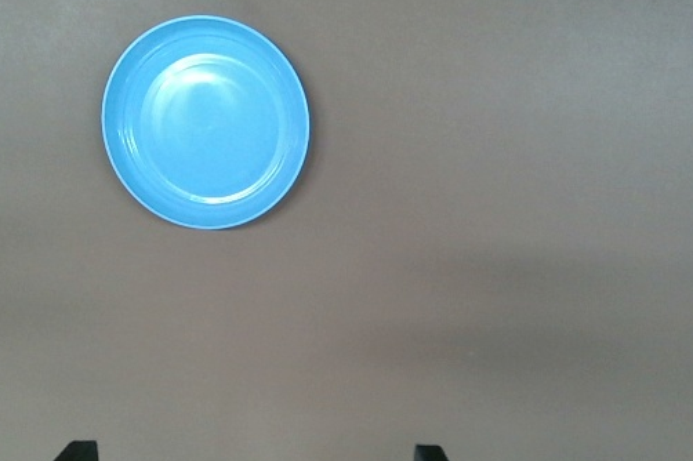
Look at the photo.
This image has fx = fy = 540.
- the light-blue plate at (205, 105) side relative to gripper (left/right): left
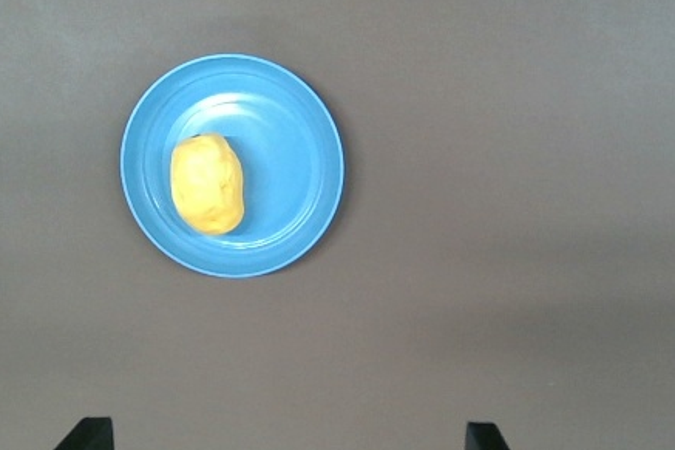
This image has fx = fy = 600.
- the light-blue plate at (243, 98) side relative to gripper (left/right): left
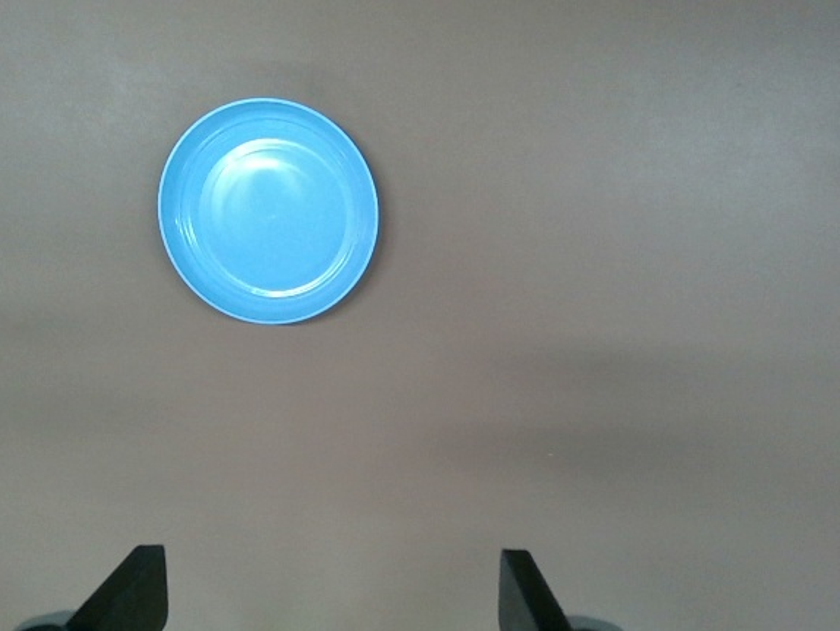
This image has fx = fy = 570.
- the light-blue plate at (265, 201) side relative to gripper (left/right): left
